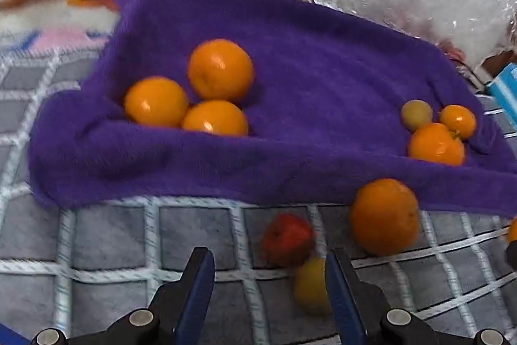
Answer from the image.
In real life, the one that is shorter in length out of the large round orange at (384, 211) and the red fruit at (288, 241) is the red fruit.
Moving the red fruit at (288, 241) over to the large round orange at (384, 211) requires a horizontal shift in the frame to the right.
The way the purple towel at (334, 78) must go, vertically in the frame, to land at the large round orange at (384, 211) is down.
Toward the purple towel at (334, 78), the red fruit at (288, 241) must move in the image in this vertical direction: up.
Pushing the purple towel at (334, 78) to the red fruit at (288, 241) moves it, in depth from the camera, closer
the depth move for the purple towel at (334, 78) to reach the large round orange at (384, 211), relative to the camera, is closer
